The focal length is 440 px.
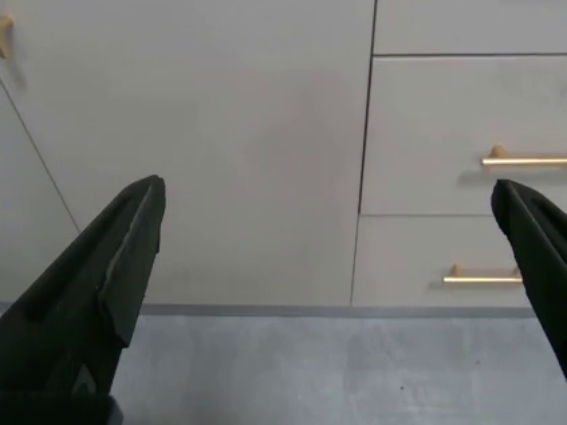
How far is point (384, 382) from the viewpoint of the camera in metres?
0.70

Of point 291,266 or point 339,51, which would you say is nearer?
point 339,51

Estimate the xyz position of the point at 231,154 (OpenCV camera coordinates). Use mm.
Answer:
(-59, -66, 505)

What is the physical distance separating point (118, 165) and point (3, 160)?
0.467ft

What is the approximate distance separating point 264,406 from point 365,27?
57.1 centimetres

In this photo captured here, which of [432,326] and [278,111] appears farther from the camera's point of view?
[432,326]

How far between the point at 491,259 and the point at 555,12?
0.34 m

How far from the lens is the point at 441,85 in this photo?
428 millimetres

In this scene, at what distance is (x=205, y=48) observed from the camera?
0.42 metres

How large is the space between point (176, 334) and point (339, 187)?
1.489ft

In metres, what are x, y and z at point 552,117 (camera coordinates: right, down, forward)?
(0.287, -0.101, 0.449)

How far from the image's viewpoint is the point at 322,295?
2.242 feet

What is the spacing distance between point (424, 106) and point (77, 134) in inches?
15.16

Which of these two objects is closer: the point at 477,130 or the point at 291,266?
the point at 477,130

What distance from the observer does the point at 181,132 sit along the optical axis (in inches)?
19.19

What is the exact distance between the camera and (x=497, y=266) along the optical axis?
0.62 meters

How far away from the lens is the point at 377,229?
0.58 m

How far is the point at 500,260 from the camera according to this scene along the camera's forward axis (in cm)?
61.3

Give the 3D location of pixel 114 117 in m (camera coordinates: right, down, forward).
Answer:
(-0.184, -0.104, 0.482)

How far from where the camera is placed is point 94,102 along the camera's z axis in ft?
1.54

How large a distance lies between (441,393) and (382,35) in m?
0.55
